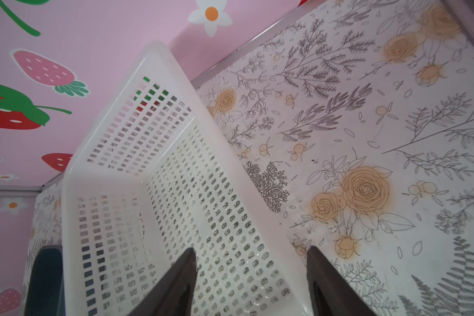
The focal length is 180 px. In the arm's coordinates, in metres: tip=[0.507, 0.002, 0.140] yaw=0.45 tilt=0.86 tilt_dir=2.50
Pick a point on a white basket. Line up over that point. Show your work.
White basket: at (160, 192)
Spot straight below the gripper: (302, 232)
Error right in the picture ≈ -0.244 m
Error up in the picture ≈ 0.051 m
Picture right, in the arm's axes = (cos(yaw), sin(yaw)) = (cos(0.45), sin(0.45)) = (0.900, 0.435)
Picture up, in the arm's axes = (-sin(yaw), cos(yaw)) = (-0.435, 0.900)
Move = error right * picture right + error up * picture up = -0.244 * (0.900, 0.435) + 0.051 * (-0.435, 0.900) = (-0.242, -0.060) m
Target = tip + move = (0.507, 0.002) + (-0.242, -0.060) = (0.265, -0.058) m
Length of the move = sqrt((-0.242)^2 + (-0.060)^2) = 0.249 m
Already lined up (within 0.02 m)? 0.249 >= 0.02, so no
